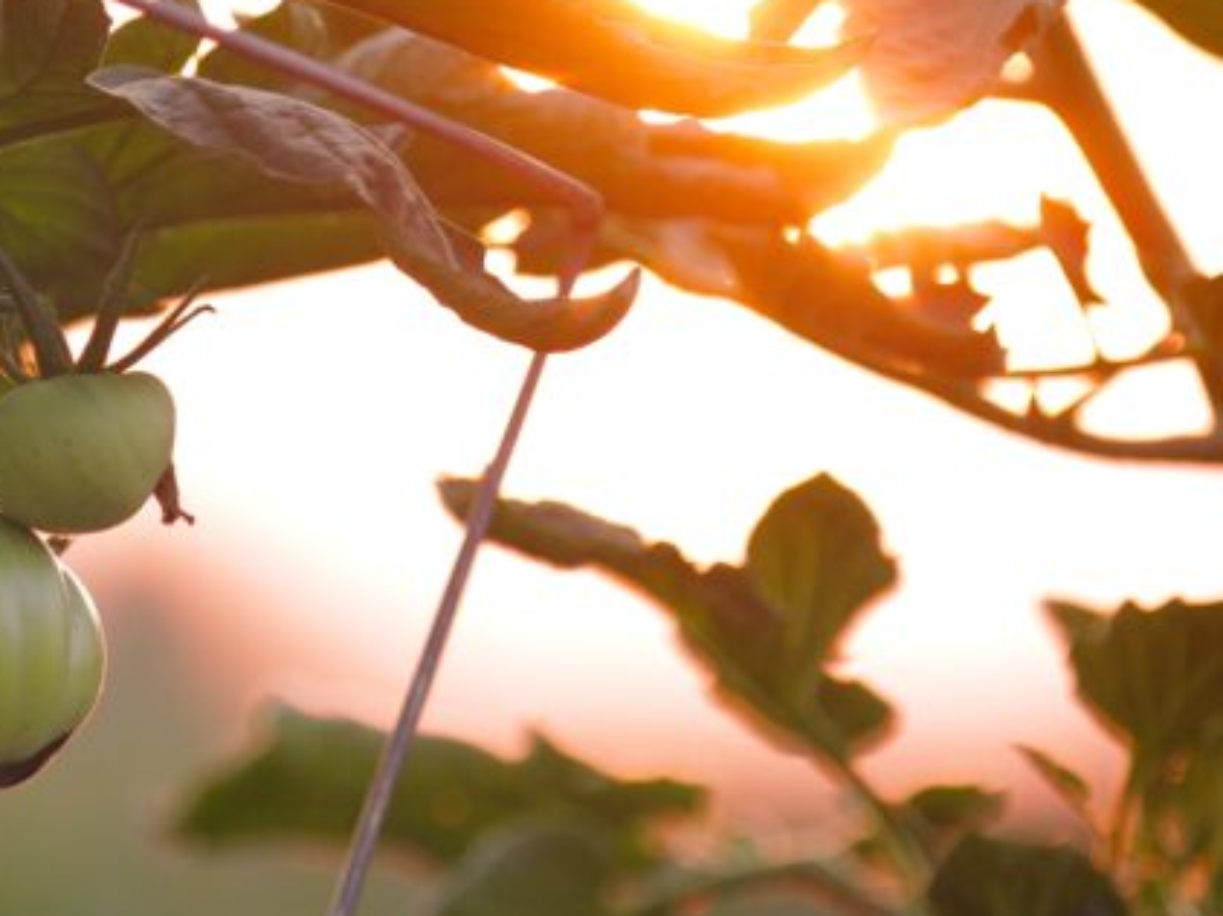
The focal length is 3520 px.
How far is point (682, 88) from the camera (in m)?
0.502
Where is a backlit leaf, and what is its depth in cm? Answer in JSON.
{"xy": [372, 186], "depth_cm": 50.1}
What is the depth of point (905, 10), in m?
0.593
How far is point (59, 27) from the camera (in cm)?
54.2
